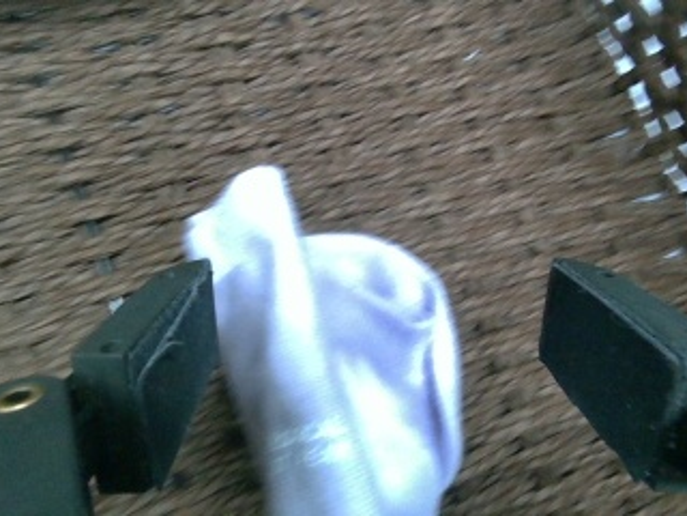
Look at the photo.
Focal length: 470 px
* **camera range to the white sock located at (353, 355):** 0.119 metres.
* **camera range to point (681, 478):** 0.069 metres.
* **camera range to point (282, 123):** 0.142 metres.
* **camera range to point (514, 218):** 0.155 metres.
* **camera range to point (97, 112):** 0.131 metres.
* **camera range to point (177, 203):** 0.131 metres.
